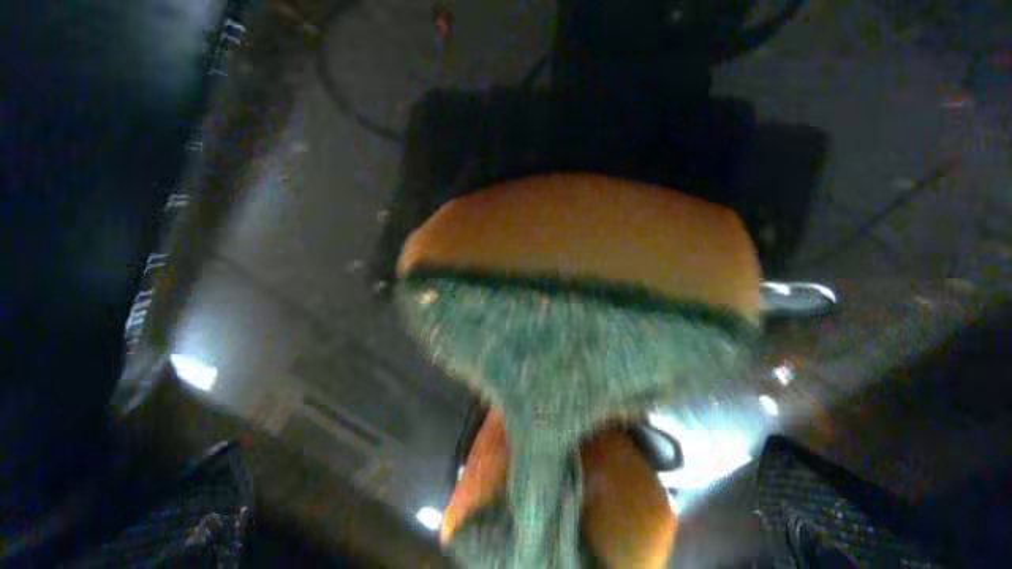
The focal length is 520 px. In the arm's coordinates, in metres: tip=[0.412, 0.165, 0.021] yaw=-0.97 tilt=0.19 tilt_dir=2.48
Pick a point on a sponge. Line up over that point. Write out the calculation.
Sponge: at (577, 252)
Where the gripper would land: (502, 467)
Error right in the image ≈ 0.010 m
Error up in the image ≈ 0.045 m
Image right, in the arm's axes = (cos(yaw), sin(yaw)) = (cos(-0.97), sin(-0.97)) = (0.565, -0.825)
Image up, in the arm's axes = (-sin(yaw), cos(yaw)) = (0.825, 0.565)
Move = error right × image right + error up × image up = 0.010 × (0.565, -0.825) + 0.045 × (0.825, 0.565) = (0.043, 0.017) m
Target = tip + move = (0.412, 0.165) + (0.043, 0.017) = (0.455, 0.182) m
Distance to move = √(0.043² + 0.017²) = 0.046 m
Lined up to begin with (within 0.02 m)? 0.046 ≥ 0.02, so no
